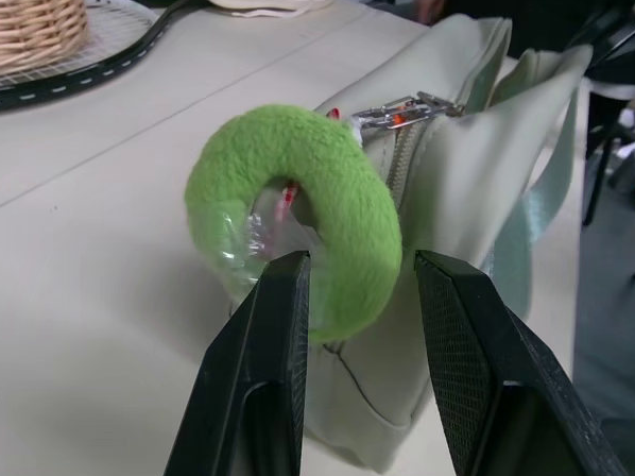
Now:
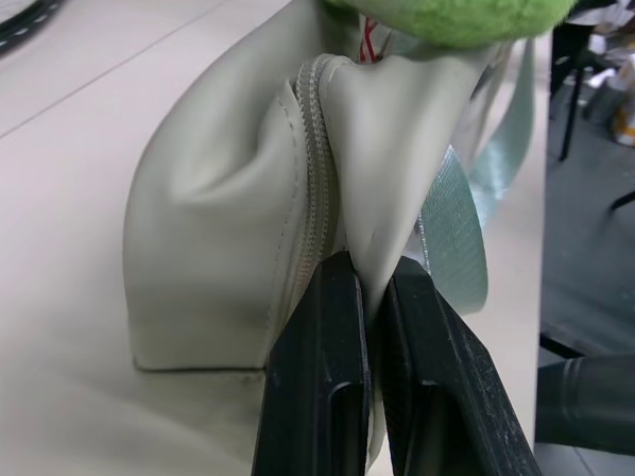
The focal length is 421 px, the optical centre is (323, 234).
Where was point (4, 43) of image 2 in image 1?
[112, 72]
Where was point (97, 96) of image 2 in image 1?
[185, 124]
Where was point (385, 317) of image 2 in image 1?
on the gripper
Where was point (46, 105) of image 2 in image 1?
[142, 128]
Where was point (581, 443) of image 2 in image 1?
out of view
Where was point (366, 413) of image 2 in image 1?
on the gripper
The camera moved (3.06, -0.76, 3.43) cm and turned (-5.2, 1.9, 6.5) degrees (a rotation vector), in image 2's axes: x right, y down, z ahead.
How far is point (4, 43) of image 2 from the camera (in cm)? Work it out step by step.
Match in image 1: (112, 72)
Lens distortion: small
Corrected for the turn = (112, 72) rotated by (5.2, -1.9, -6.5) degrees = (65, 51)
Disparity in x = 65 - 4 = 61 px
Pixels from centre = 65 - 323 = -258 px
Depth = (focal length · move right - pixels from centre · move ahead) / disparity = (421 · 3.06 - (-258) · 3.43) / 61 = (1288.26 - (-884.94)) / 61 = 2173.2 / 61 = 35.6 cm
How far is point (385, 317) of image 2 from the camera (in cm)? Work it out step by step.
Match in image 1: it moves with the camera, so can't triangulate
Estimated depth ≈ 7.3 cm
